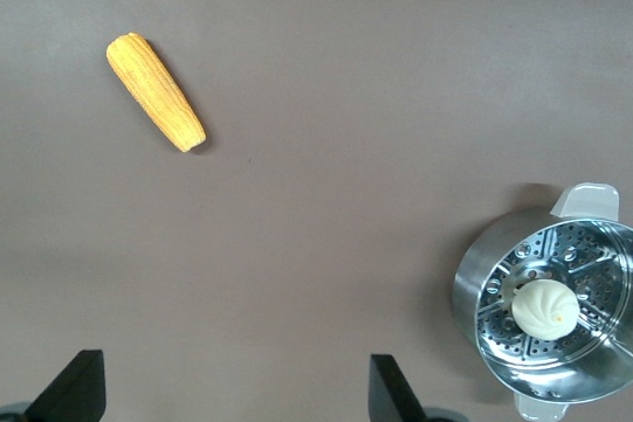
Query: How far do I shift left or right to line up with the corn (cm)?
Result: Left 13.8 cm.
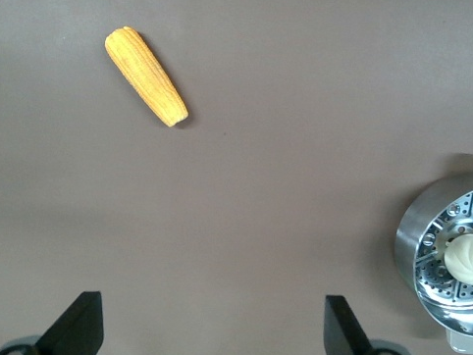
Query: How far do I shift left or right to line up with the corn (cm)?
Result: Left 13.6 cm.
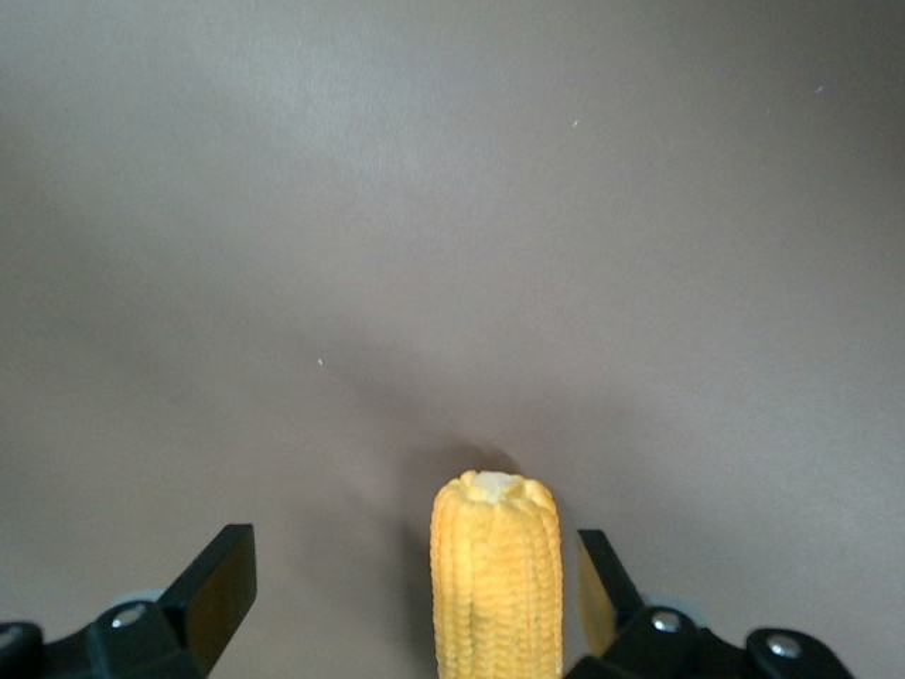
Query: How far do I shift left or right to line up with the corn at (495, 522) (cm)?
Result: Right 2.6 cm.
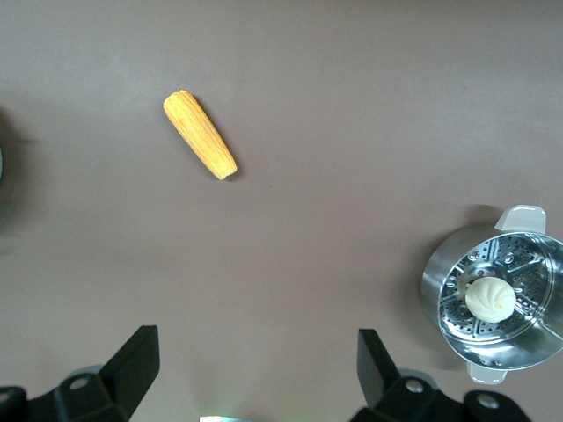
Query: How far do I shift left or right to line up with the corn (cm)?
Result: Left 13.1 cm.
